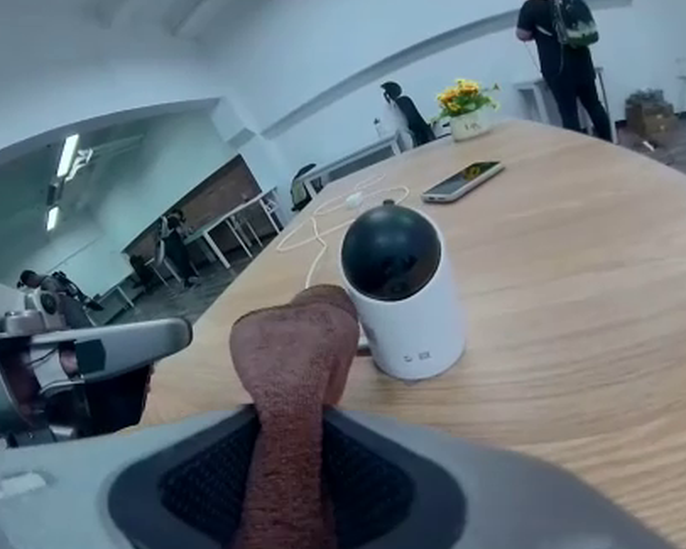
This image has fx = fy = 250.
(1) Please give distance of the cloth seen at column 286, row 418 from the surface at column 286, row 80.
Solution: roughly 3.5 metres
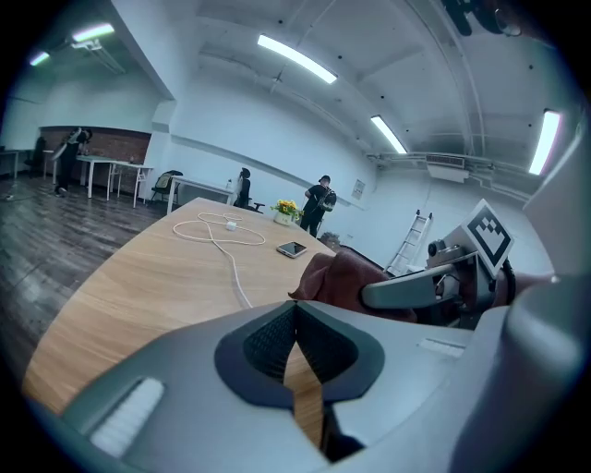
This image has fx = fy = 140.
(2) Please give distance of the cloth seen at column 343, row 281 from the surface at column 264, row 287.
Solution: roughly 0.2 metres
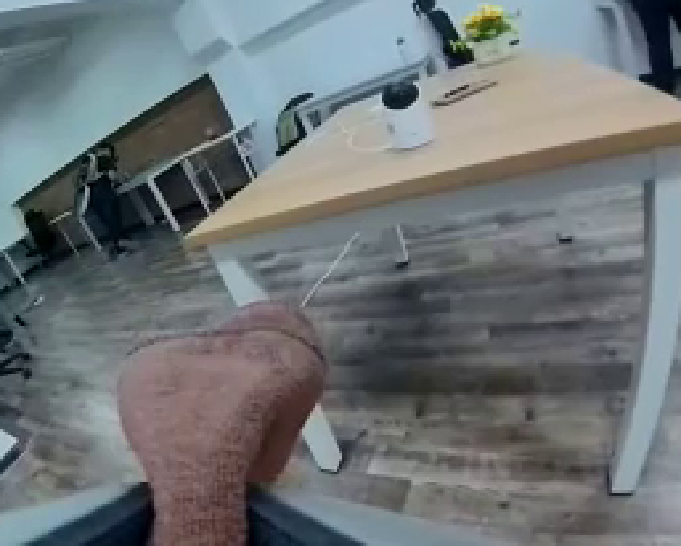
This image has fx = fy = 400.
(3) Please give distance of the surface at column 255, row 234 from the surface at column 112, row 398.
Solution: roughly 1.5 metres
